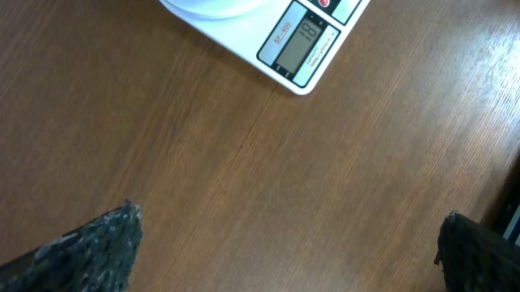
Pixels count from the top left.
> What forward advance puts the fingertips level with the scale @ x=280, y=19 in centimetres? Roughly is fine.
24 centimeters.
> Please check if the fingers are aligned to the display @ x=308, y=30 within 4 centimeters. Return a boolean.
True
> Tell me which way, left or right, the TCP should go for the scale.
Left.
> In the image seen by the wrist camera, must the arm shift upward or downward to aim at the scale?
Up.
